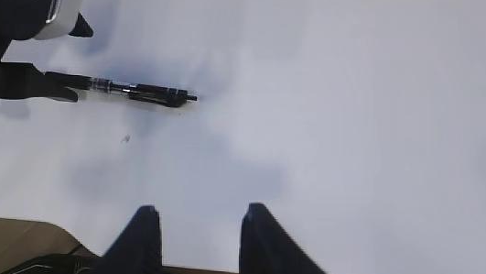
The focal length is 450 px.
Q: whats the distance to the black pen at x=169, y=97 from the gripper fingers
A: 258mm
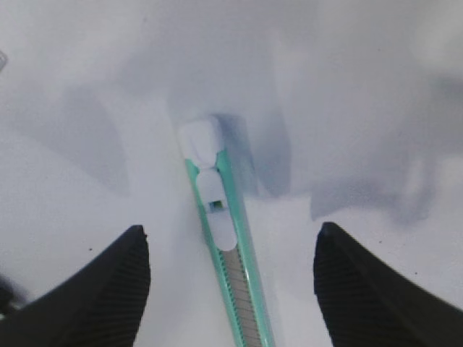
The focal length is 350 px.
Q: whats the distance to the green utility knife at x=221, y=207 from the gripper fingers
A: 12mm
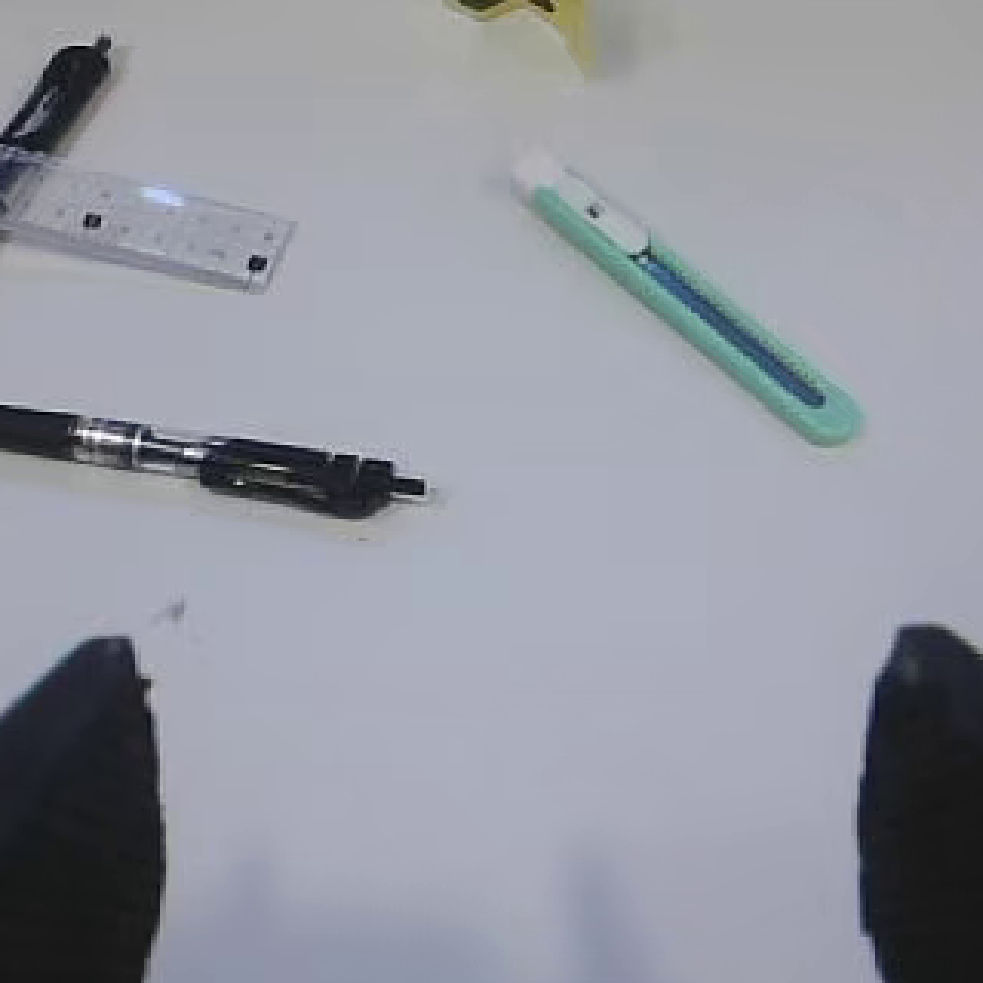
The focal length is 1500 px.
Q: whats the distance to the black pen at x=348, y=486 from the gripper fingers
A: 262mm
